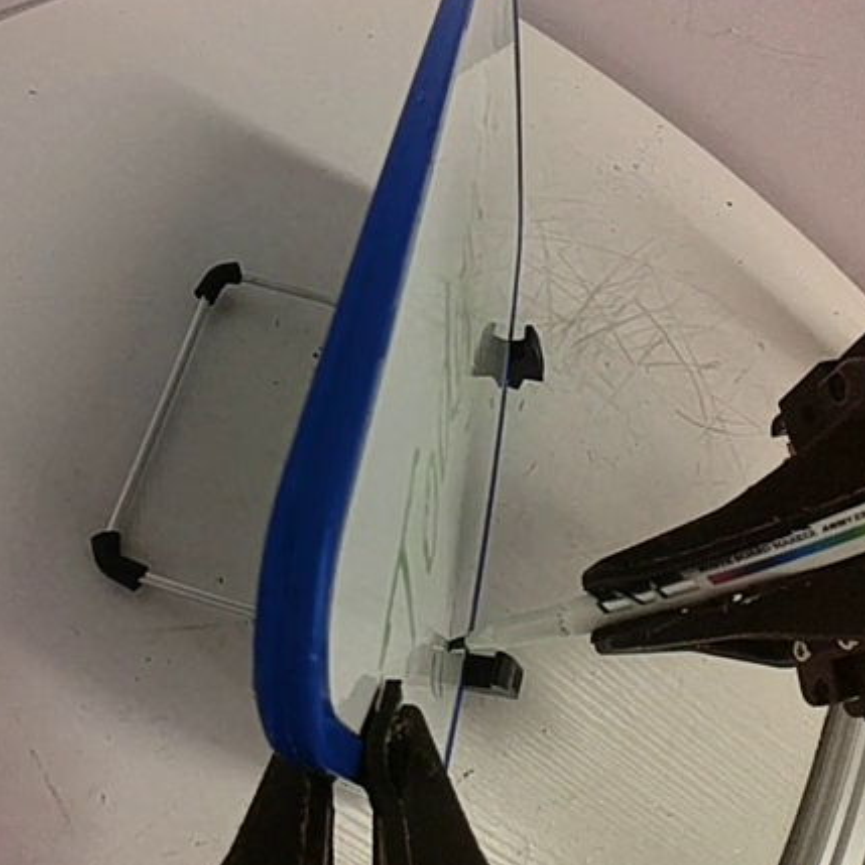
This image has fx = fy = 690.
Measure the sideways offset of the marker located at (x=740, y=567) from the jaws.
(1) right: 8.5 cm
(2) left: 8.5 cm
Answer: (1) right: 8.5 cm
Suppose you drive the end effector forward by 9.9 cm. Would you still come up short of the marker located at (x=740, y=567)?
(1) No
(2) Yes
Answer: (1) No
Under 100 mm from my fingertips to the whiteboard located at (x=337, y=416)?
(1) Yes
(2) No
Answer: (1) Yes
